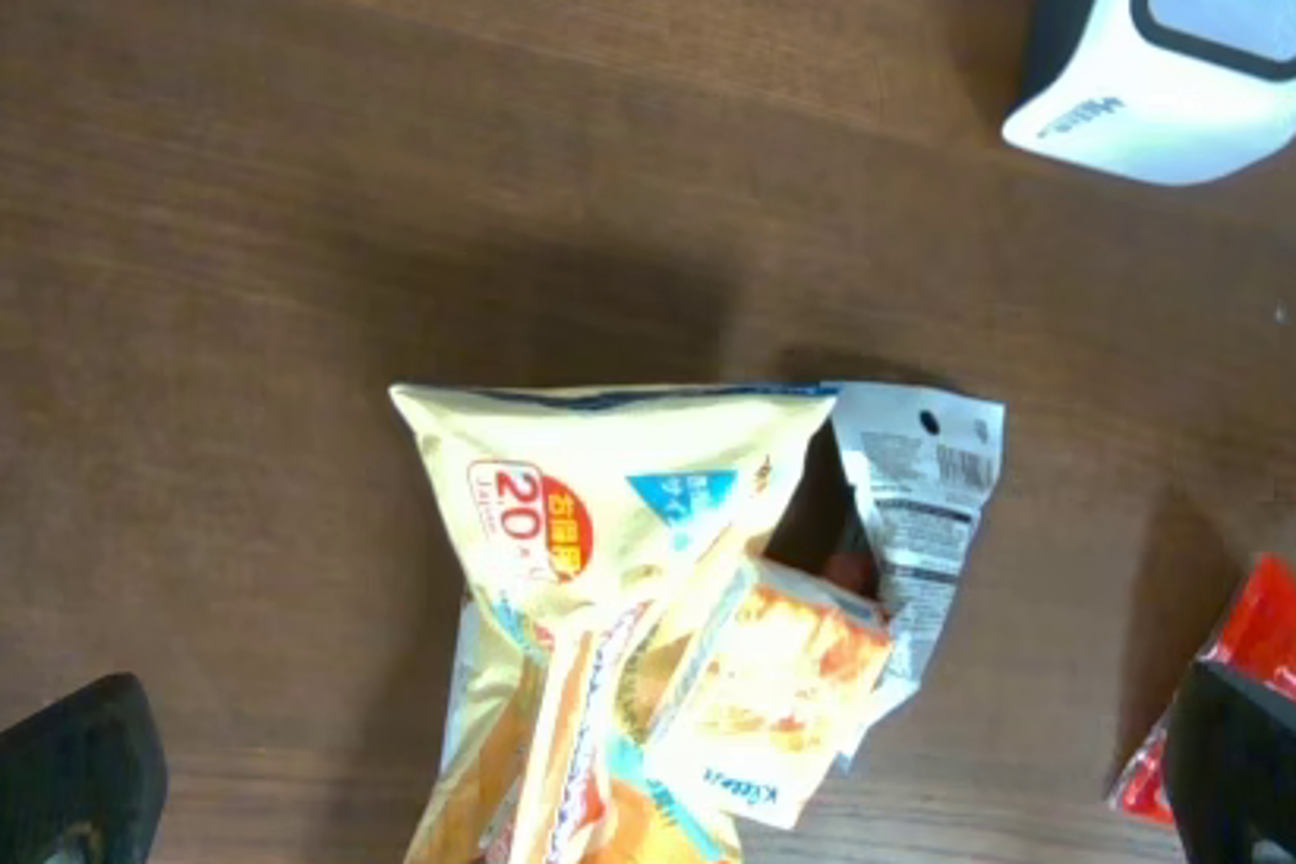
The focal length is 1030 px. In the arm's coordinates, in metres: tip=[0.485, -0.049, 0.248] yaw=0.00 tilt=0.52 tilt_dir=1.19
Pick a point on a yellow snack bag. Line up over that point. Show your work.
Yellow snack bag: at (616, 490)
Where the gripper would land: (523, 505)
Offset right in the picture ≈ 0.026 m
Offset up in the picture ≈ 0.004 m
Picture right, in the arm's axes = (cos(yaw), sin(yaw)) = (cos(0.00), sin(0.00)) = (1.000, 0.000)
Picture up, in the arm's axes = (-sin(yaw), cos(yaw)) = (0.000, 1.000)
Move = offset right · picture right + offset up · picture up = 0.026 · (1.000, 0.000) + 0.004 · (0.000, 1.000) = (0.026, 0.004) m
New position = tip + move = (0.485, -0.049) + (0.026, 0.004) = (0.511, -0.045) m
Distance to move = √(0.026² + 0.004²) = 0.026 m
Lined up to begin with (within 0.02 m)? 0.026 ≥ 0.02, so no
